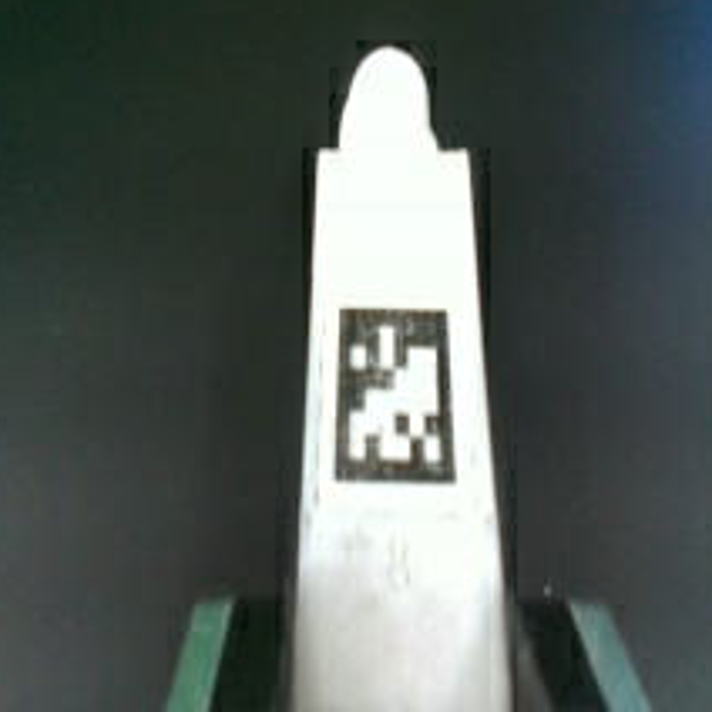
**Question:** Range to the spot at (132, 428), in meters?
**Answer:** 0.123

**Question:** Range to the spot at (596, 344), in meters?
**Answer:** 0.142

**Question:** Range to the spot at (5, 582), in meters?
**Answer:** 0.109

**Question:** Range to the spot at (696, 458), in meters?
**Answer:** 0.131

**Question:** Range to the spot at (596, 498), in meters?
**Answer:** 0.124

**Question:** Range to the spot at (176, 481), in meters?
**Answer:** 0.118

